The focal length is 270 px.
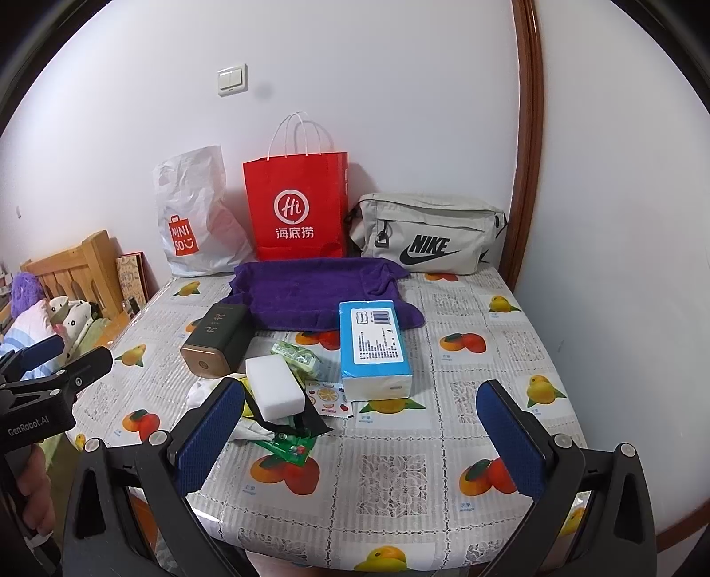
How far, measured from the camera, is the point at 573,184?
43.9 centimetres

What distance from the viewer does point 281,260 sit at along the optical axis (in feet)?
2.047

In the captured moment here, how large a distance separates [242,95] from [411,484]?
0.890 meters

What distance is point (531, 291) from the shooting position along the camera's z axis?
2.201 ft

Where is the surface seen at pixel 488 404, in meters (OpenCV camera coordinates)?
(0.050, 0.040, 0.094)

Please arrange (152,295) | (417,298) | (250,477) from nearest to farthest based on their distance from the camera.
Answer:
(250,477) < (417,298) < (152,295)

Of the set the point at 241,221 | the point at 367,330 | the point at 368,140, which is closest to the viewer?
the point at 367,330

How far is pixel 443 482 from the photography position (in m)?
0.255

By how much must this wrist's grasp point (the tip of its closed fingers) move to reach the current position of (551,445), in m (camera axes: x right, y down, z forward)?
(0.057, 0.007, -0.070)

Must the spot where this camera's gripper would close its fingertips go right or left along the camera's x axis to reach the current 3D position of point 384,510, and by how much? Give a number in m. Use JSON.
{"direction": "right", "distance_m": 0.025}

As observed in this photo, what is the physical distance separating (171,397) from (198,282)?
36.8cm

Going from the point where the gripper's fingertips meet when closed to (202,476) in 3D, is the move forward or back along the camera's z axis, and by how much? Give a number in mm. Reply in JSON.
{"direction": "back", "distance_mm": 64}

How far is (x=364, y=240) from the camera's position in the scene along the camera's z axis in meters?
0.656

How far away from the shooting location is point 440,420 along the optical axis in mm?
326

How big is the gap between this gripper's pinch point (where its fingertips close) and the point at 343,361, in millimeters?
223

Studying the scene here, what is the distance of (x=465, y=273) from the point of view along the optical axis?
2.124ft

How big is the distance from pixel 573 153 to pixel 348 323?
0.623 m

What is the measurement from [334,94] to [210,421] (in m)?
0.731

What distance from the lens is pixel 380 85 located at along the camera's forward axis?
52.9cm

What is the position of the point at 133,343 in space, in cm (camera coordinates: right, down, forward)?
(-47.7, 8.8, 42.5)

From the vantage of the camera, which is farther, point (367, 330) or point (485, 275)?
point (485, 275)

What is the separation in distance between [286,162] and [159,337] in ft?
1.523

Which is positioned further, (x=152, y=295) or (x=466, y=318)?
(x=152, y=295)

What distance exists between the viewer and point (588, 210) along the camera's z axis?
15.90 inches

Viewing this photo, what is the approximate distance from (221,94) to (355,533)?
942 millimetres

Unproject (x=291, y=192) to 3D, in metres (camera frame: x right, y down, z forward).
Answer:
(-0.156, -0.248, 0.573)

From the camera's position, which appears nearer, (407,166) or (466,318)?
(466,318)
